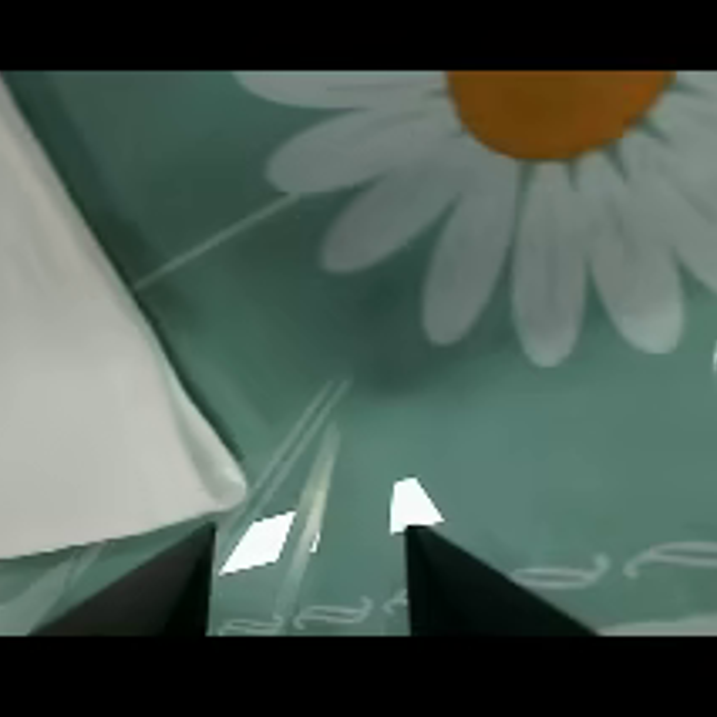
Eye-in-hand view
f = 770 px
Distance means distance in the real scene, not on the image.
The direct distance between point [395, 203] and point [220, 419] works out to 8.9 cm.
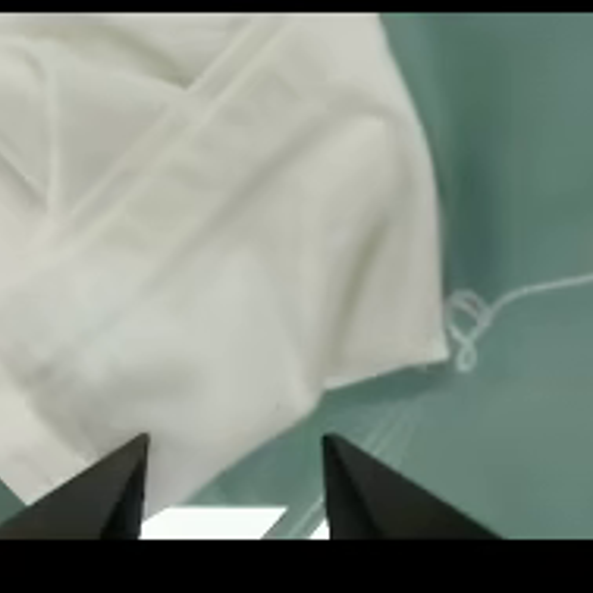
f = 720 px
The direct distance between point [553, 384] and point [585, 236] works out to 4.0 cm.
